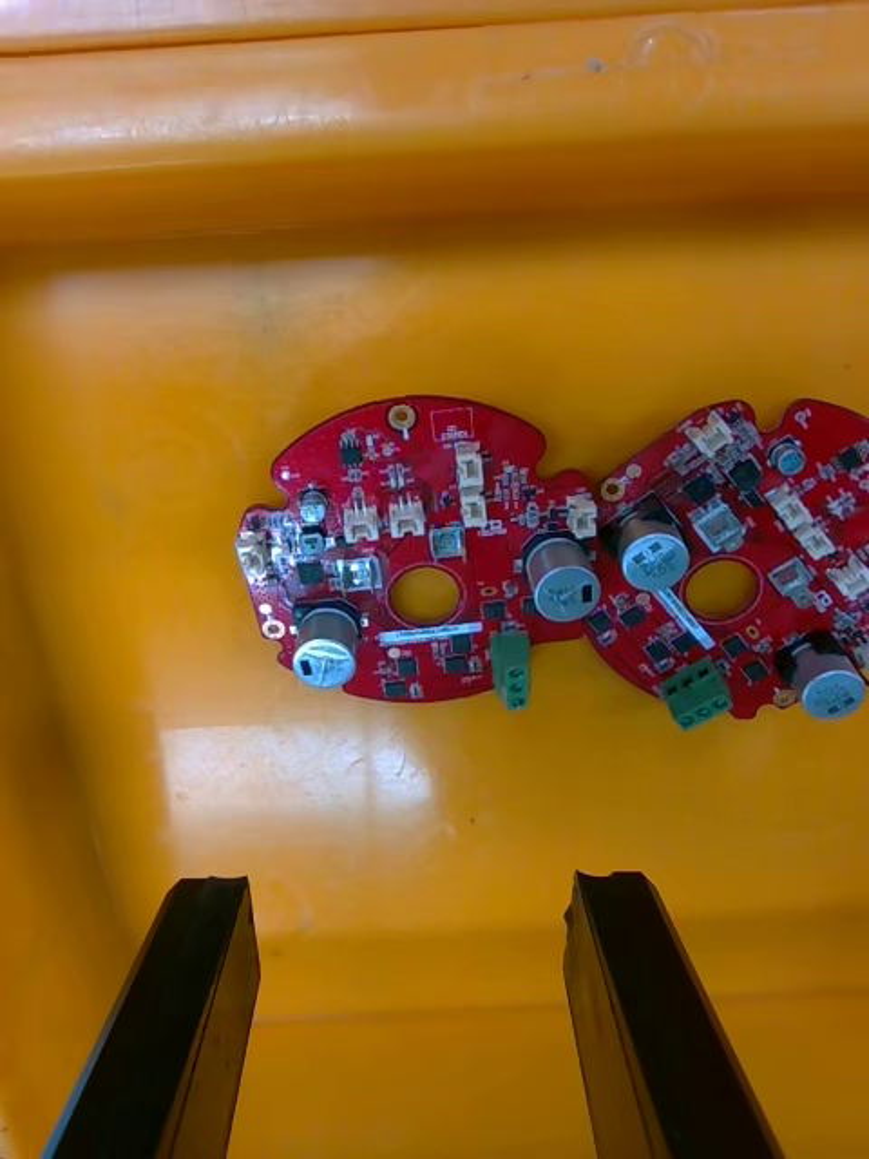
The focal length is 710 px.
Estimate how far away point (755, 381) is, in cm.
17.5
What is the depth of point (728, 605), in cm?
19.4
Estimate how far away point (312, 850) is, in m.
0.232
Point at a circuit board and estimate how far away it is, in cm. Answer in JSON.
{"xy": [362, 500], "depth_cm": 17.2}
